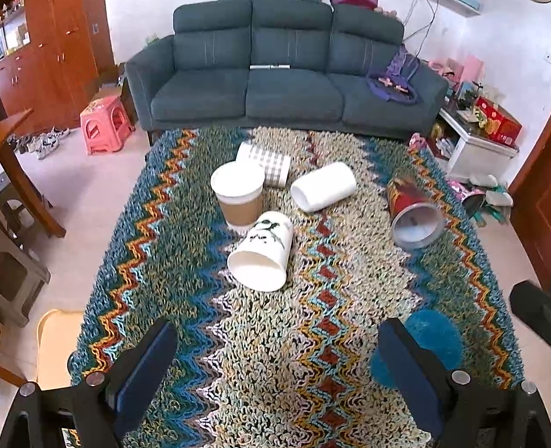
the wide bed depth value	Wide bed not found
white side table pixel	(478, 146)
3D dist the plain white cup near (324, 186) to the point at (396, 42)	207 centimeters
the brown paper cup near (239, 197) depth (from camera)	34 centimeters
